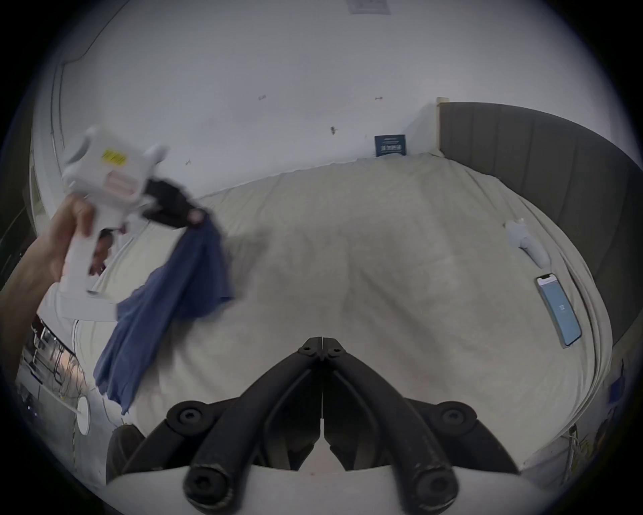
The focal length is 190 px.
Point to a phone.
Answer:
[559,310]

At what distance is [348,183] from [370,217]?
0.25m

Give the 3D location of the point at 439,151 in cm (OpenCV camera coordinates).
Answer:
(62.1, -56.0, 77.1)

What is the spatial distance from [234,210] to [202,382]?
594mm

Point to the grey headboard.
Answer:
(539, 167)

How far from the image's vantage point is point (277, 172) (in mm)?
1053

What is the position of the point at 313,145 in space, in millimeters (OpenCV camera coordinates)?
(-44, -626, 939)

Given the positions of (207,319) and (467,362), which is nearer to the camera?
(467,362)

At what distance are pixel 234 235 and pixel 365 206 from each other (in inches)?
14.06

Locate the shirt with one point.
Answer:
(174, 289)

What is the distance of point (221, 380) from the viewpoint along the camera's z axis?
203mm

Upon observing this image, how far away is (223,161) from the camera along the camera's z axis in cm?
100.3

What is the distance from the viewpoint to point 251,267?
369 millimetres

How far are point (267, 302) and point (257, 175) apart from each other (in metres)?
1.01

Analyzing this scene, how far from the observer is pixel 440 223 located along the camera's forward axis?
0.35 meters

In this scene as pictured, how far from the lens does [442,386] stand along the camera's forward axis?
152 mm

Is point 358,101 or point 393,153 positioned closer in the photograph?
point 358,101

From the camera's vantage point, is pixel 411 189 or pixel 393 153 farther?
pixel 393 153

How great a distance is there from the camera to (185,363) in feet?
0.74

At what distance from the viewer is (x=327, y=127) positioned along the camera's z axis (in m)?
0.87
